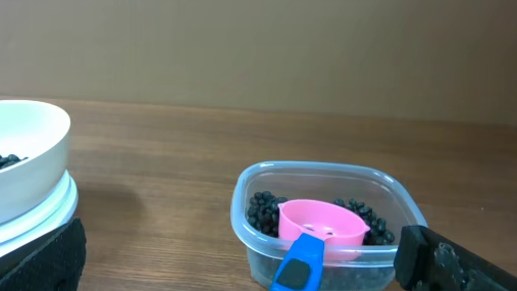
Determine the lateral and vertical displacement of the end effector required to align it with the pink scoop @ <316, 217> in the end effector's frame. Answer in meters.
The alignment correction needed for the pink scoop @ <316, 217> in the gripper frame is 0.066 m to the right and 0.147 m down.
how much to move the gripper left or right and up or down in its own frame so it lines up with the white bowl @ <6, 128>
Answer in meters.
You'd move 0.274 m to the left and 0.093 m down.
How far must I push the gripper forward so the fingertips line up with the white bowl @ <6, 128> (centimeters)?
26.0 cm.
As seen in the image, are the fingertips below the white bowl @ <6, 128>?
Yes.
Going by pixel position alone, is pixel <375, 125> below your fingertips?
No.
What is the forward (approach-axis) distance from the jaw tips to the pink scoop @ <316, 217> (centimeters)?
The pink scoop @ <316, 217> is 17.8 cm ahead.
